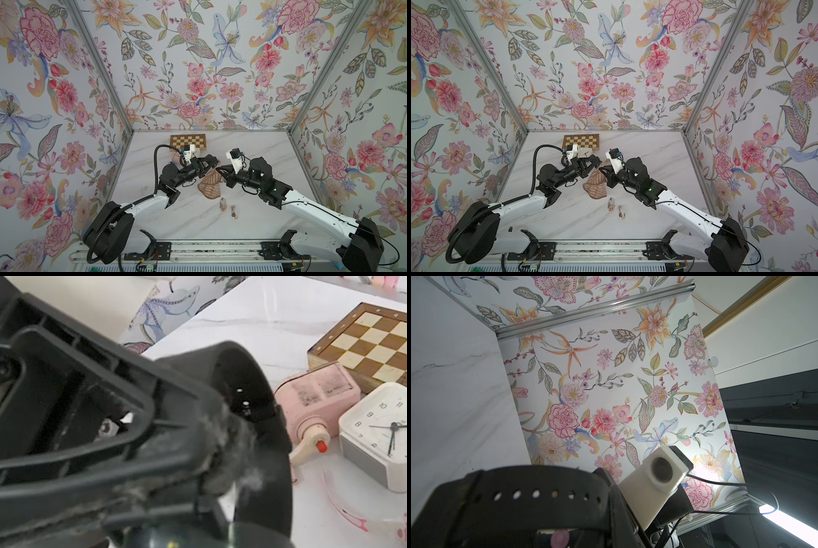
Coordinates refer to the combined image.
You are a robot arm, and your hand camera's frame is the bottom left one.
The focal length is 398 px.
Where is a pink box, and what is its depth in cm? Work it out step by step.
Pixel: (316, 395)
Edge pixels: (279, 386), (332, 437)
Size in pixels = √((332 − 279)² + (437 − 386)²) = 74 px
Actual size ≈ 7.9 cm
Distance from the camera = focal length × actual size / size in pixels = 398 × 7.9 / 74 = 42.5 cm
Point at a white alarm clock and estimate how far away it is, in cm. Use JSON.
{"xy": [396, 433], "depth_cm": 39.2}
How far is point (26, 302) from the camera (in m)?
0.099
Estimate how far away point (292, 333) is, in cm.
61.4
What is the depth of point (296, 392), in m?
0.444
